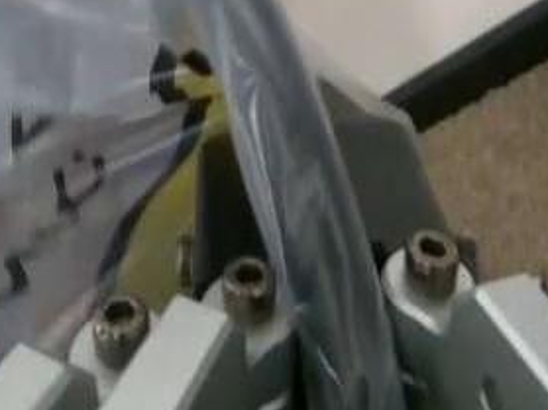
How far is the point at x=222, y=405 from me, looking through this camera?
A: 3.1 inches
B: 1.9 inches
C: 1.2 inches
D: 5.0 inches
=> A
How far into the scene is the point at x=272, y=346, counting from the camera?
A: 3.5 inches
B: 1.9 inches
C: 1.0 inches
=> A
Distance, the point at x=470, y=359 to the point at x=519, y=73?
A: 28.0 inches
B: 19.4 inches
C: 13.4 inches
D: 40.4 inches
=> B
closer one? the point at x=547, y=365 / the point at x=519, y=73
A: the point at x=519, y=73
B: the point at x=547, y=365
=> B
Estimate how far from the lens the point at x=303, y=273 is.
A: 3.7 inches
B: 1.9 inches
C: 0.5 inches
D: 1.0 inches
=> A
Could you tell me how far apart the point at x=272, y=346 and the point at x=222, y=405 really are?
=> 0.5 inches
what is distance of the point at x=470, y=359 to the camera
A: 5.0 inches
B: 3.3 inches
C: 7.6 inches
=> B
